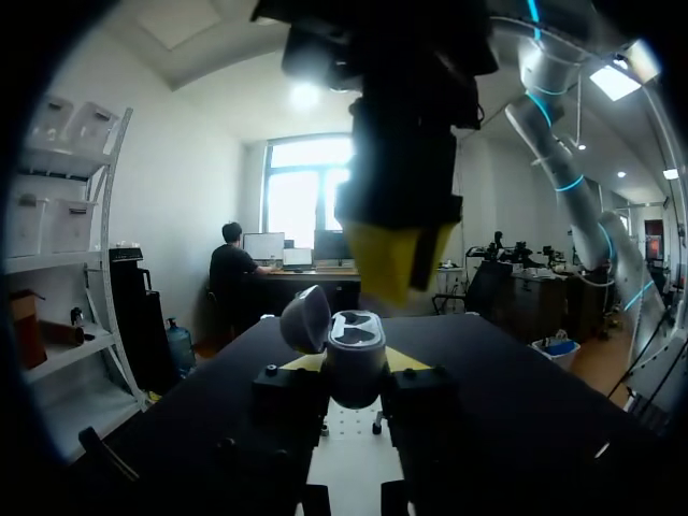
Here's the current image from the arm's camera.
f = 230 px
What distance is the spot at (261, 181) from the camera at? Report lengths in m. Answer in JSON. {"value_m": 2.808}
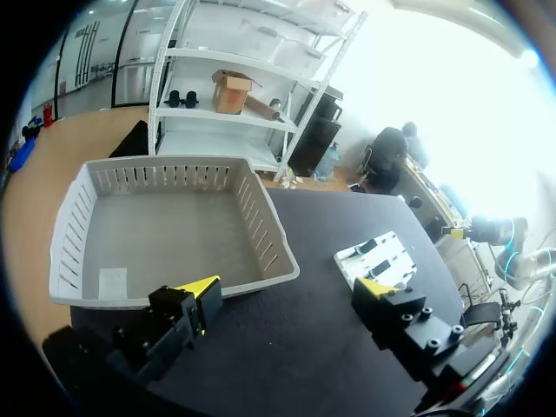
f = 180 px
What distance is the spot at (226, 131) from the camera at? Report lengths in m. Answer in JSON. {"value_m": 1.669}
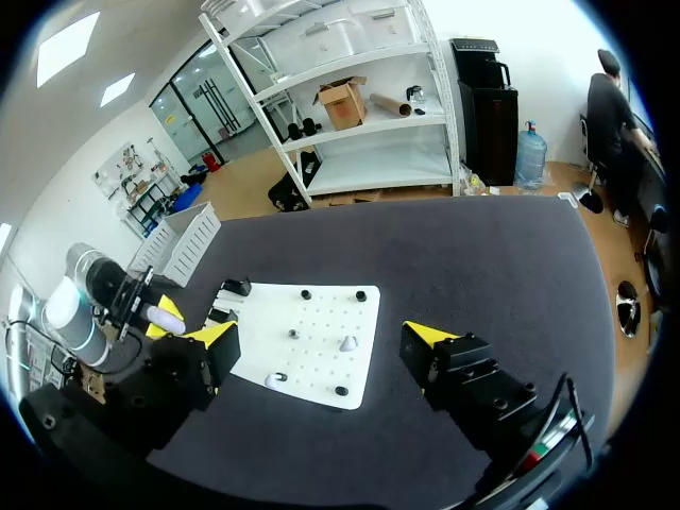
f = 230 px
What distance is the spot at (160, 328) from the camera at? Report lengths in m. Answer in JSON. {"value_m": 0.224}
